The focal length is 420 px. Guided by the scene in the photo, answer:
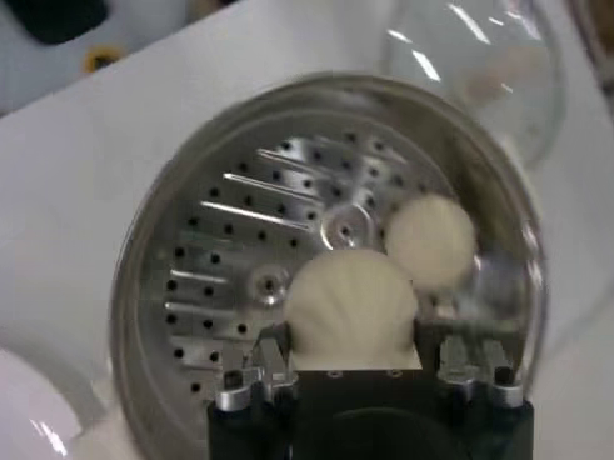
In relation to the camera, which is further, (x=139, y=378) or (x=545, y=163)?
(x=545, y=163)

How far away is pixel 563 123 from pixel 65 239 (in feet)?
2.029

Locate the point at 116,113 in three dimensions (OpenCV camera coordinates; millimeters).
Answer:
(-185, -114, 419)

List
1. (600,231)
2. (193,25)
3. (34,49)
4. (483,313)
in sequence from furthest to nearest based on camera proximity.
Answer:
(34,49)
(600,231)
(193,25)
(483,313)

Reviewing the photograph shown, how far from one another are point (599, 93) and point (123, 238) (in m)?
0.657

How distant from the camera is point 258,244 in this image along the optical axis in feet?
1.018

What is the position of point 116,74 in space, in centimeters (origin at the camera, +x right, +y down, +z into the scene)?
(-18.6, -15.3, 42.3)

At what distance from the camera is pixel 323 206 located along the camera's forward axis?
1.062ft

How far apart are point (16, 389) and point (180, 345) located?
0.197 m

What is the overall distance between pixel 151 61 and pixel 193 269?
0.821ft

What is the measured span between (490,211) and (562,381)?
0.342 metres

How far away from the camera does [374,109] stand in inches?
12.38

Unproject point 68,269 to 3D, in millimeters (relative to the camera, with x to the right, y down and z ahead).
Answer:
(-222, 37, 401)

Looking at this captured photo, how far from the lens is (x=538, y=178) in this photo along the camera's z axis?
537mm

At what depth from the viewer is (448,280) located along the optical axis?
11.96 inches

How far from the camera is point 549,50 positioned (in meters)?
0.545

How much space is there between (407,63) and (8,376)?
520 millimetres

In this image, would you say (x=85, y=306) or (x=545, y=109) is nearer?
(x=85, y=306)

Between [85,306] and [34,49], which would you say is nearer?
[85,306]

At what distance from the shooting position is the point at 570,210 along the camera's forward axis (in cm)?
55.4

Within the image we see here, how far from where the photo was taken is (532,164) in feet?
1.750

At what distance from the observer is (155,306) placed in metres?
0.291

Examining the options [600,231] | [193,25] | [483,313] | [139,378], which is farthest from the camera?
[600,231]
